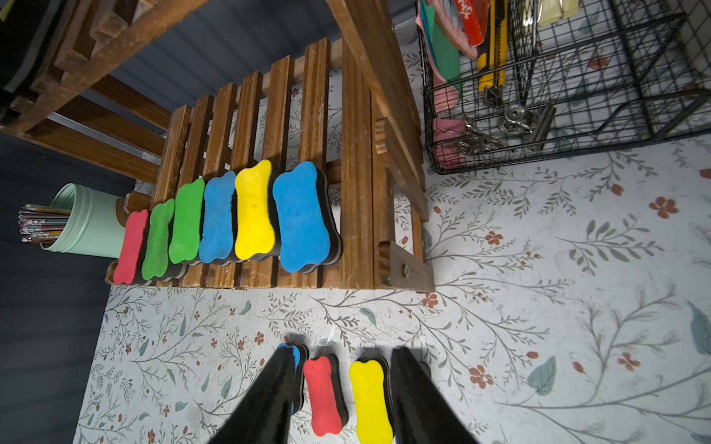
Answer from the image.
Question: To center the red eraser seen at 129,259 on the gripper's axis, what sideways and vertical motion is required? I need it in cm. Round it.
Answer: The in-plane displacement from the gripper axis to the red eraser seen at 129,259 amounts to 22 cm to the left and 6 cm down.

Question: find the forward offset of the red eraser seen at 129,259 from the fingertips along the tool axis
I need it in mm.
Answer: It's 142 mm.

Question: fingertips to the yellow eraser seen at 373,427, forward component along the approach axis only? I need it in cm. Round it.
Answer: 7 cm ahead.

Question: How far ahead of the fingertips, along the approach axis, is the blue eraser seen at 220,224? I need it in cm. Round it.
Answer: Roughly 12 cm ahead of the tips.

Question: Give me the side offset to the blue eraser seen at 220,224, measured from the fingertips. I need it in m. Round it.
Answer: From here, 0.10 m to the left.

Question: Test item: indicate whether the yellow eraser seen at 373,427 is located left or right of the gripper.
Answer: I'd say right.

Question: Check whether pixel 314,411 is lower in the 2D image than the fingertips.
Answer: Yes.

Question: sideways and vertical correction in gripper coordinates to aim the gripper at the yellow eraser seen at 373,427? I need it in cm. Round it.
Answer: It's 3 cm to the right and 20 cm down in the gripper's frame.

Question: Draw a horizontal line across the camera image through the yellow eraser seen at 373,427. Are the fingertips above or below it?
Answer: The fingertips appear above the yellow eraser seen at 373,427 in the camera image.

